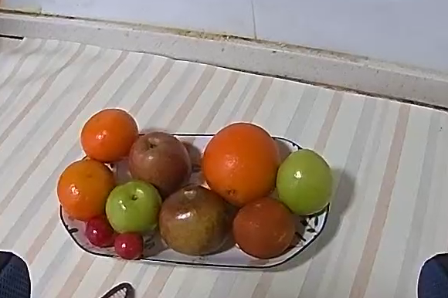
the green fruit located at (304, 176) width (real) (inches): 2
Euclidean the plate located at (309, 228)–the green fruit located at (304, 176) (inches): 2
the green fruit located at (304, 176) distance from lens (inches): 16
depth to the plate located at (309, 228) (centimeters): 43
